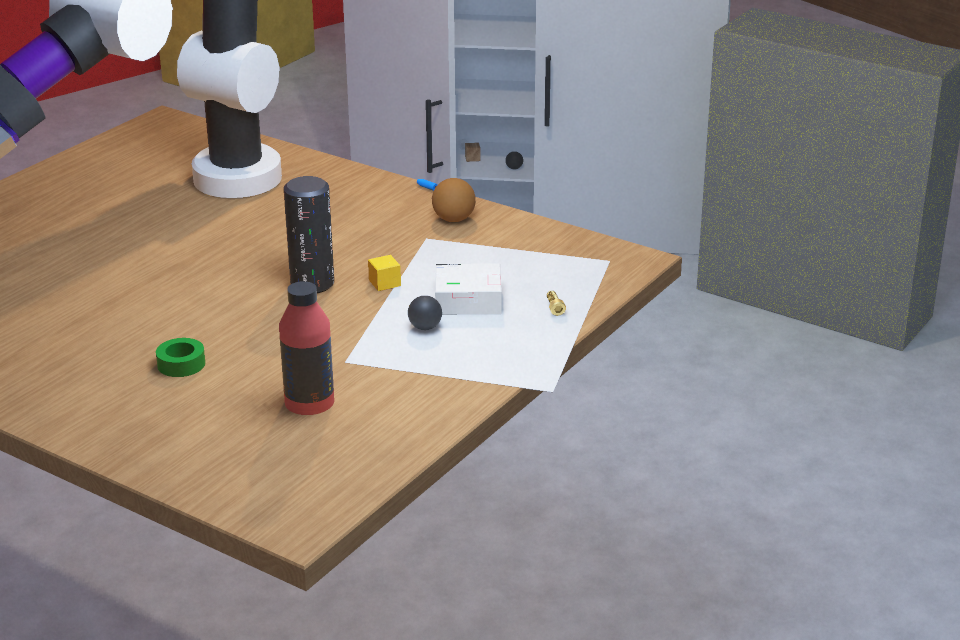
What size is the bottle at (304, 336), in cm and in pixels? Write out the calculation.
Physical size: about 14.4 cm
Edges: (301, 282), (310, 414)
Size in the image = sqrt((310 - 301)^2 + (414 - 282)^2) = 132 px
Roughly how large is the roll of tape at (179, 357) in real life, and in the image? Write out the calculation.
Physical size: about 5.2 cm
Edges: (156, 357), (204, 357)
Size in the image = 204 - 156 = 48 px
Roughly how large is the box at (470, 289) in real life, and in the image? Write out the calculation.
Physical size: about 7.5 cm
Edges: (435, 289), (500, 289)
Size in the image = 500 - 435 = 65 px
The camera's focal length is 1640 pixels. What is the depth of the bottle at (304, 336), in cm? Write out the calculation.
Depth = focal length * physical size / size in the image = 1640 * 14.4 / 132 = 178.9 cm
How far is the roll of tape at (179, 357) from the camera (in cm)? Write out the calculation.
Depth = focal length * physical size / size in the image = 1640 * 5.2 / 48 = 177.7 cm
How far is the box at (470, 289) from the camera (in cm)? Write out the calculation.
Depth = focal length * physical size / size in the image = 1640 * 7.5 / 65 = 189.2 cm
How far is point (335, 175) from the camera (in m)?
2.248
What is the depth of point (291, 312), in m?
1.687
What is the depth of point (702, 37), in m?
3.372
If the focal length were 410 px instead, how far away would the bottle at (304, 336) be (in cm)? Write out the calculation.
Depth = focal length * physical size / size in the image = 410 * 14.4 / 132 = 44.7 cm
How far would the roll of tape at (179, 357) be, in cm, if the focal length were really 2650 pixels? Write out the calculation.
Depth = focal length * physical size / size in the image = 2650 * 5.2 / 48 = 287.1 cm
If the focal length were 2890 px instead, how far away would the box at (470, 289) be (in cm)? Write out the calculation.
Depth = focal length * physical size / size in the image = 2890 * 7.5 / 65 = 333.5 cm
